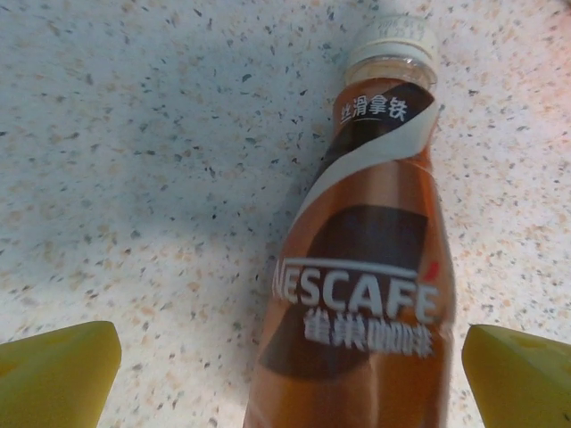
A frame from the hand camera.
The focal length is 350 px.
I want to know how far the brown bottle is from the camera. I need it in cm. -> 8.3 cm
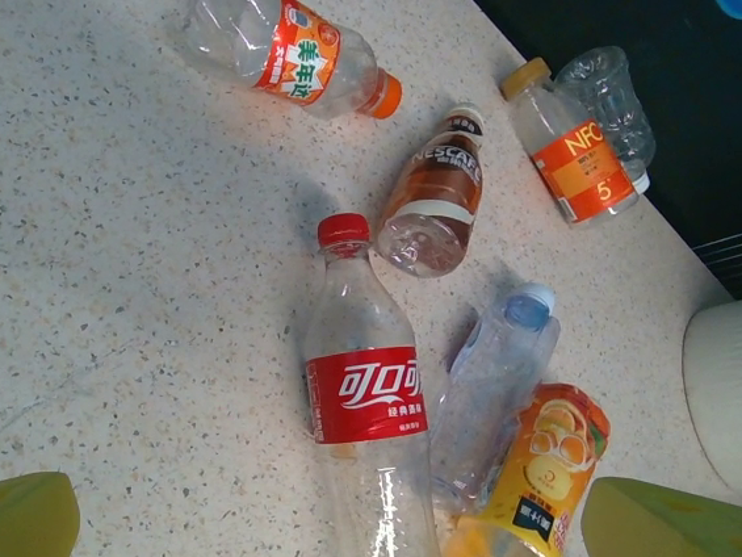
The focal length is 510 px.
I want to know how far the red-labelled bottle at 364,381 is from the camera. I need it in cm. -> 25.8 cm
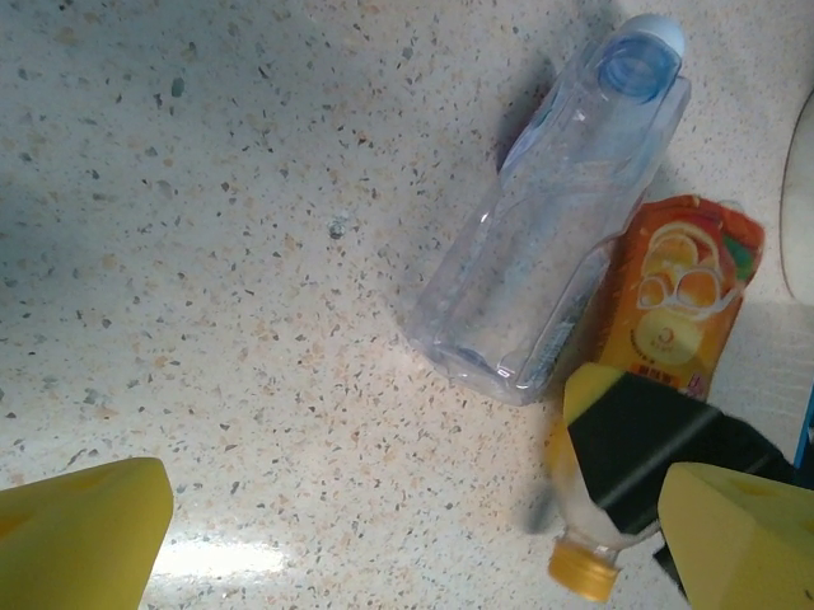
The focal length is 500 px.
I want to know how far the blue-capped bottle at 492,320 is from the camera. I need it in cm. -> 17.1 cm
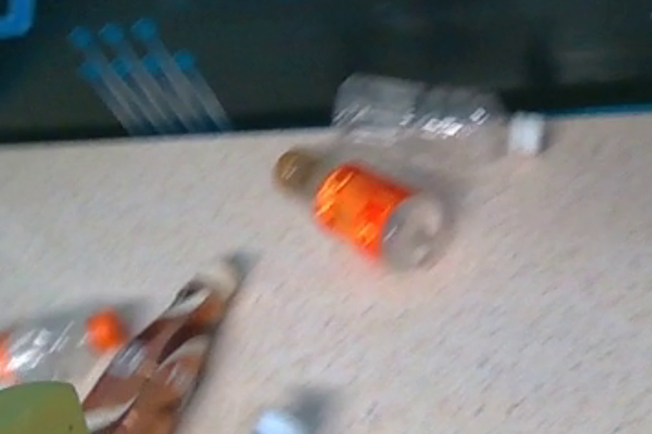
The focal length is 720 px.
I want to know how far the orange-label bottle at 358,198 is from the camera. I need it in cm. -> 51.5 cm
